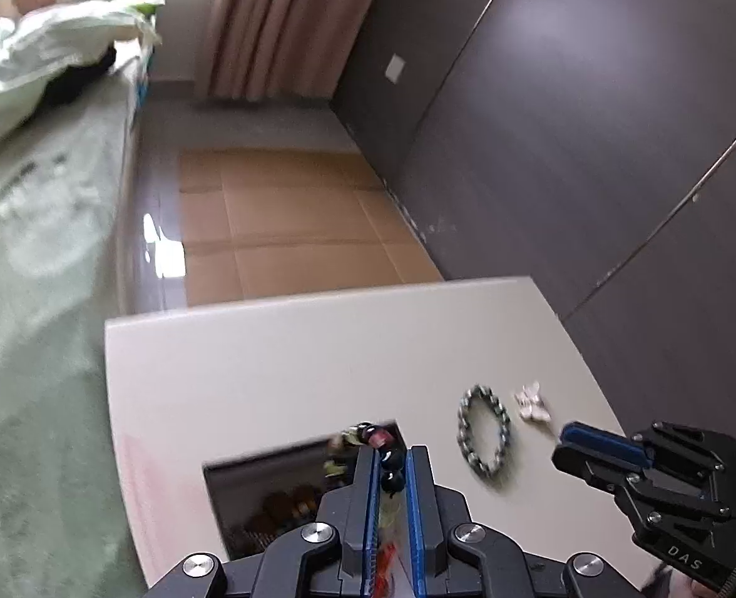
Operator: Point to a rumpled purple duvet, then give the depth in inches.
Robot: I'd need a view that shows the rumpled purple duvet, and this one doesn't.
Operator: Distance, the spot at pixel column 555, row 213 to the spot at pixel column 171, row 301 (inches)?
Robot: 33 in
Operator: Give the pixel coordinates of the dark wardrobe wall.
Robot: column 606, row 142
Operator: What's the depth of the open black jewelry box in this frame (inches)?
Robot: 7 in
